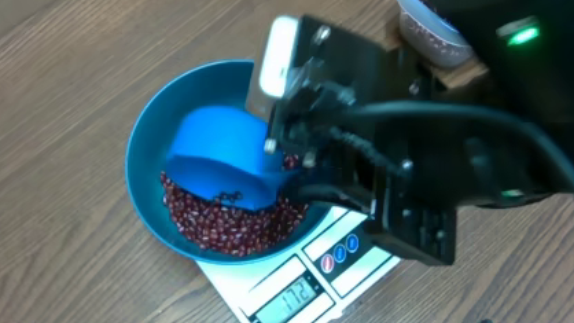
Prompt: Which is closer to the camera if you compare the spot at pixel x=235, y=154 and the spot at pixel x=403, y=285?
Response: the spot at pixel x=235, y=154

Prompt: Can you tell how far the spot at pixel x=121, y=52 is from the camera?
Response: 19.6 inches

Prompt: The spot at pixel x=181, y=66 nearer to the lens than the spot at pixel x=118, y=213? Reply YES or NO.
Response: NO

